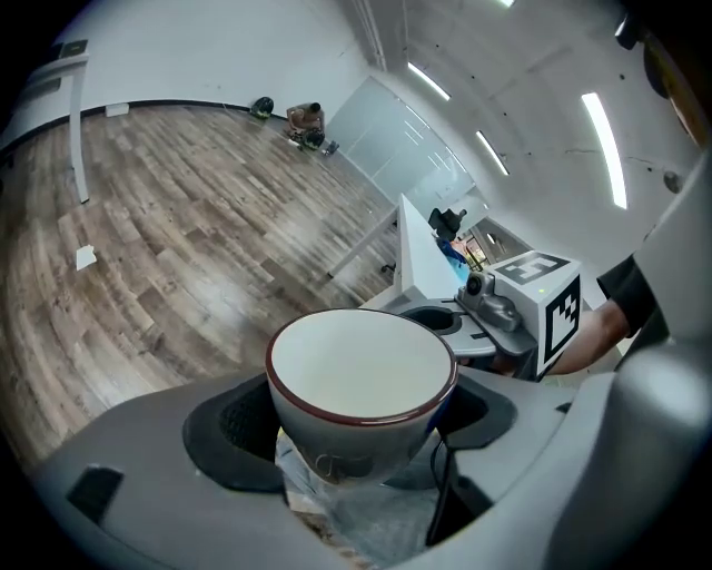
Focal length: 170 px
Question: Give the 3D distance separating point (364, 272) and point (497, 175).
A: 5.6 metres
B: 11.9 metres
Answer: A

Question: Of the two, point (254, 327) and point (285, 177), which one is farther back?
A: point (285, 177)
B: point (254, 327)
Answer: A

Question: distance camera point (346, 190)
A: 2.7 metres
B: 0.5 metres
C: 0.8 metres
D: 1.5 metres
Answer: A

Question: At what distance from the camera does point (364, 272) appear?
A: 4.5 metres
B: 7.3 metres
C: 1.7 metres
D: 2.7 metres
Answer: C

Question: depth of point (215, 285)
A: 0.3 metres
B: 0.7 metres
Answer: B

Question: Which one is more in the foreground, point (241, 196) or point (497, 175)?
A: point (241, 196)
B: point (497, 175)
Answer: A

